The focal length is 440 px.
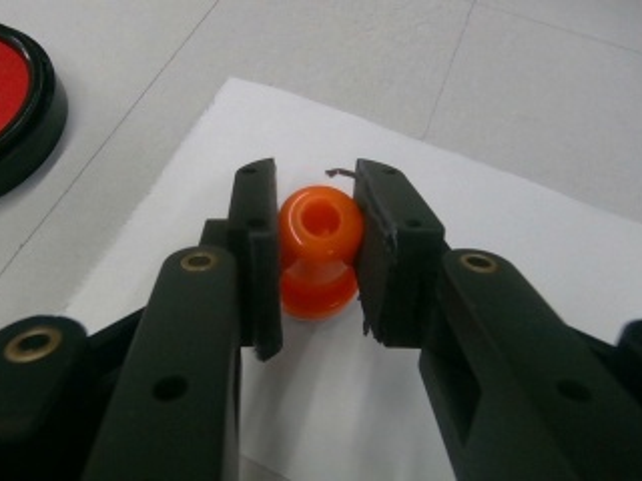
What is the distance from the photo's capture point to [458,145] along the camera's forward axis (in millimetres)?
144

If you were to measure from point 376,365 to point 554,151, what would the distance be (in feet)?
0.31

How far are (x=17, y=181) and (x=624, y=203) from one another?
0.18m

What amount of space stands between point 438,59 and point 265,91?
6.5cm

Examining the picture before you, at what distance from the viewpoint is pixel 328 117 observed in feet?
0.47

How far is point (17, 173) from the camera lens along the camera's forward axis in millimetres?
117

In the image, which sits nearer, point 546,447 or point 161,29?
point 546,447

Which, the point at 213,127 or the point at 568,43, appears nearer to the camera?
the point at 213,127

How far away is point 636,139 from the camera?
15.3 cm

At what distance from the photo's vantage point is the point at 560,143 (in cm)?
14.9

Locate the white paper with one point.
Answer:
[504,249]

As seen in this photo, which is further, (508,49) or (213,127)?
(508,49)

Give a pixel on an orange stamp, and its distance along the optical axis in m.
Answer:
(317, 253), 0.098 m

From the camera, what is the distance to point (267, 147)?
13.5 cm

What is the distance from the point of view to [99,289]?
0.355 ft

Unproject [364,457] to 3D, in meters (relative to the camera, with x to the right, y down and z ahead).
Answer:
(0.009, 0.049, 0.098)

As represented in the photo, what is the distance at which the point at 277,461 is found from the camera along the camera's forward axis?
0.10 meters

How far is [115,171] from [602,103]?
0.17 m

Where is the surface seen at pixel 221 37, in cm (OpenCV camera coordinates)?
(-3.7, -7.5, 15.6)
